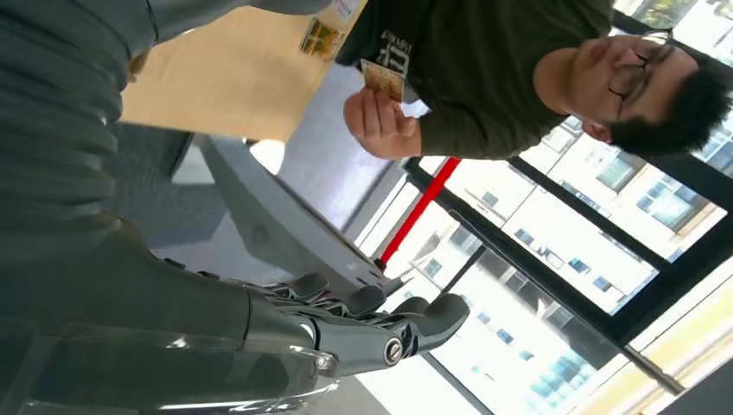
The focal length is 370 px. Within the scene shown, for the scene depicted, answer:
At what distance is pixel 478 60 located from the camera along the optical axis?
0.780m

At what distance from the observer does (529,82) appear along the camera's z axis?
764mm

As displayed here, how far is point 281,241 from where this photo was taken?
1.314m

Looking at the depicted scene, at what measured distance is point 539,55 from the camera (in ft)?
2.451

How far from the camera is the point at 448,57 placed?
2.671 ft

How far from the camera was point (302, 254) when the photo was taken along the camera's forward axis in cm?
128.4

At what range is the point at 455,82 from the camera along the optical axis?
81.8 cm
